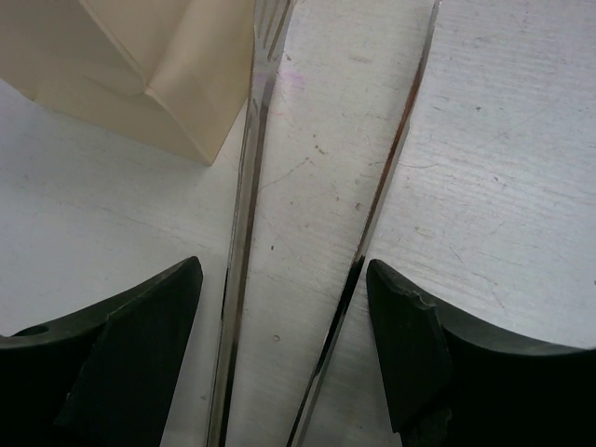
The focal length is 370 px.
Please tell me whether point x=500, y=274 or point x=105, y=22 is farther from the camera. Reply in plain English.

Probably point x=500, y=274.

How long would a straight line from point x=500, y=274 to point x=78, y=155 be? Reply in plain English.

approx 8.4 inches

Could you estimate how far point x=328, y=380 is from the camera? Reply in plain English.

5.7 inches.

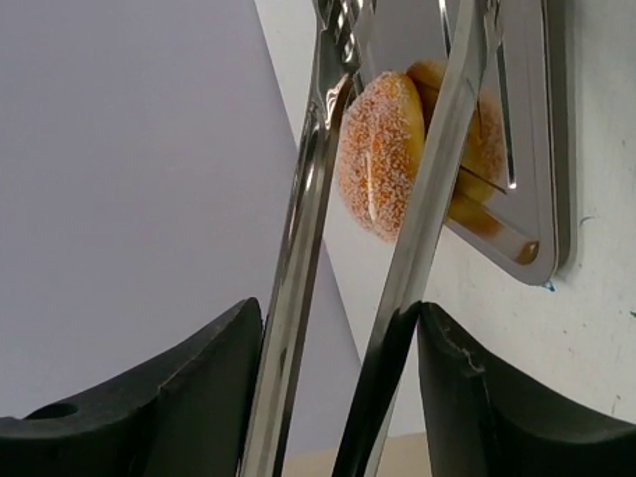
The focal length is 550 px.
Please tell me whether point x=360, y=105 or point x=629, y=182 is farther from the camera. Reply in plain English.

Probably point x=360, y=105.

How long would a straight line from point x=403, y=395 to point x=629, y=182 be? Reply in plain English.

approx 23.9 inches

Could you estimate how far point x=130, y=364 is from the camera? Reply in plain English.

32.1 inches.

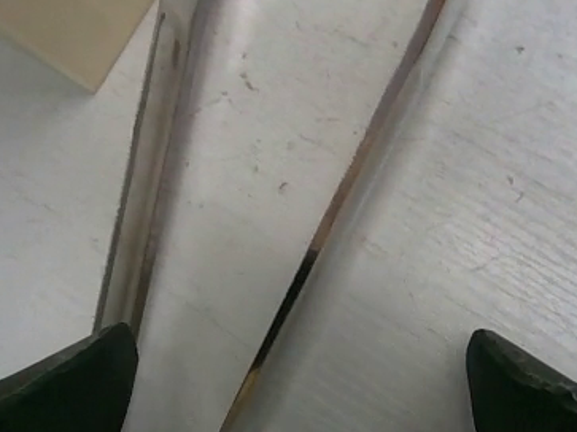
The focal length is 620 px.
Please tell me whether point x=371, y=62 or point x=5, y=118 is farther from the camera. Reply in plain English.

Probably point x=5, y=118.

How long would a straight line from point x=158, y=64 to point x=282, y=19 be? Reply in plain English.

approx 1.6 inches

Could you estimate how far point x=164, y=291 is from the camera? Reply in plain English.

6.9 inches.

